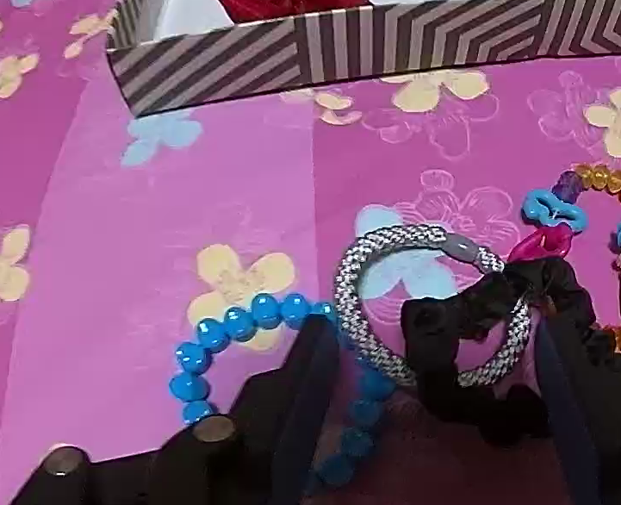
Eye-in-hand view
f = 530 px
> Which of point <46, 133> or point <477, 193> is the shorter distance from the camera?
point <477, 193>
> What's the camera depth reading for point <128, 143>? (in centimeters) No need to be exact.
21 centimeters
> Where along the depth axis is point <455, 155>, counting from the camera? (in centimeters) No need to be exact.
19 centimeters
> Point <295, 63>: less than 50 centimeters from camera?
yep
